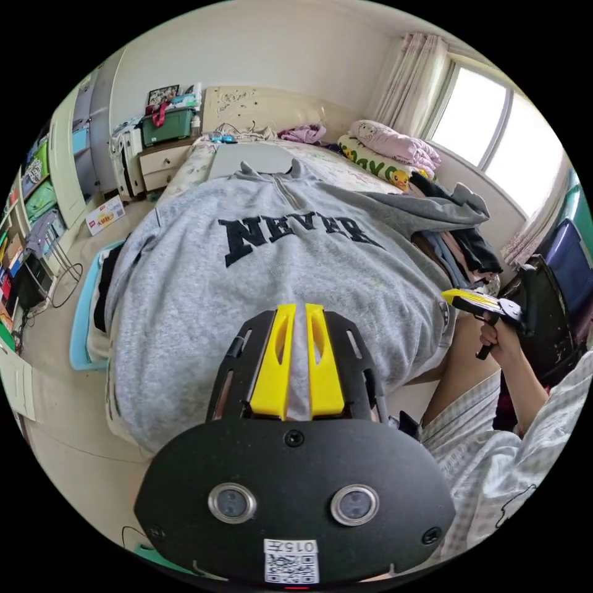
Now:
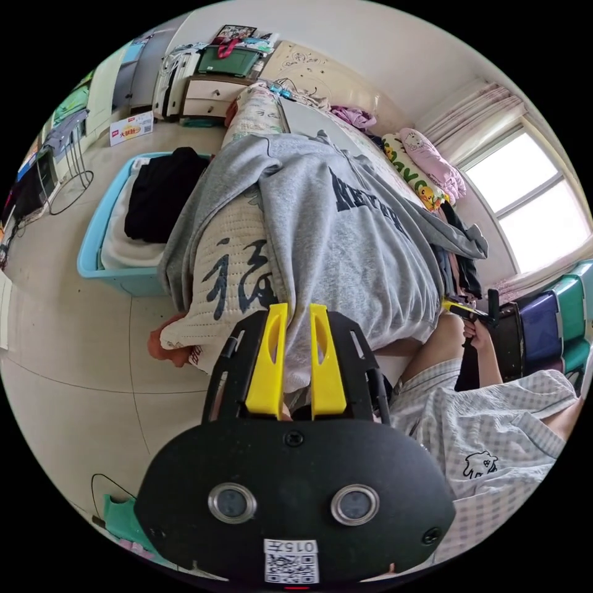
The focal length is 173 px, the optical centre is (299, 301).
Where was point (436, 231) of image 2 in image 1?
[412, 216]
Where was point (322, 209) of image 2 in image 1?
[186, 275]
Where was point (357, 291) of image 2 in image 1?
hidden
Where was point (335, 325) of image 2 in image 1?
on the gripper
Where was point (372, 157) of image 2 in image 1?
[324, 166]
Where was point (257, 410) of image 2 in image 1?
on the gripper
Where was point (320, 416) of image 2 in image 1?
on the gripper
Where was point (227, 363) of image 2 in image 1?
on the gripper
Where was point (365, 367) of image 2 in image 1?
on the gripper
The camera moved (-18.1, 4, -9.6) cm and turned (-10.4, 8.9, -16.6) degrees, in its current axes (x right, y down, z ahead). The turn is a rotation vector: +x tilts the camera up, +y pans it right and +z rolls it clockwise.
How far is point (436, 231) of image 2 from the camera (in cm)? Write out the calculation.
In image 1: (412, 216)
Lens distortion: too large to triangulate
Depth by eye ≈ 48.4 cm
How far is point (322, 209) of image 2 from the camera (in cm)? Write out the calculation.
In image 1: (186, 275)
Lens distortion: too large to triangulate
Depth by eye ≈ 24.7 cm
